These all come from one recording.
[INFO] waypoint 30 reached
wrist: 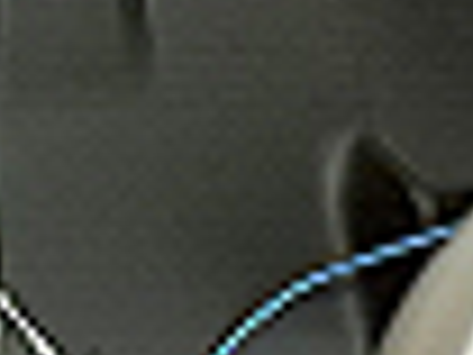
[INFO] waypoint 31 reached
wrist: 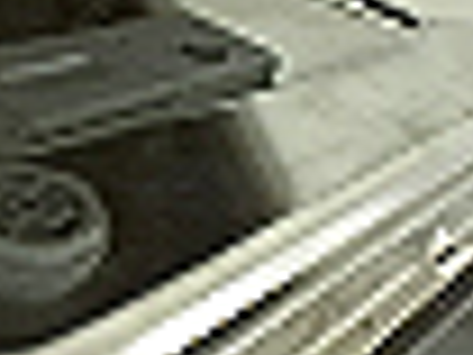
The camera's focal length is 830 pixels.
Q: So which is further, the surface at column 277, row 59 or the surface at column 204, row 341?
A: surface at column 277, row 59
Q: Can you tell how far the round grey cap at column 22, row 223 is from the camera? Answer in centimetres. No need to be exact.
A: 26
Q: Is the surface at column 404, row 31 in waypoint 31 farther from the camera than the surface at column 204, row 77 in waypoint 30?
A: Yep.
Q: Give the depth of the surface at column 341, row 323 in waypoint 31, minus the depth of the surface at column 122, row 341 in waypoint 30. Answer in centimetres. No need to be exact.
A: -6
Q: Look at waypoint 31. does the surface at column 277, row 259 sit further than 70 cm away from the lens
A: Nope.
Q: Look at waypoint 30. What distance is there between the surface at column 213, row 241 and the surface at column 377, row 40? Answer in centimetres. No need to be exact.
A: 17
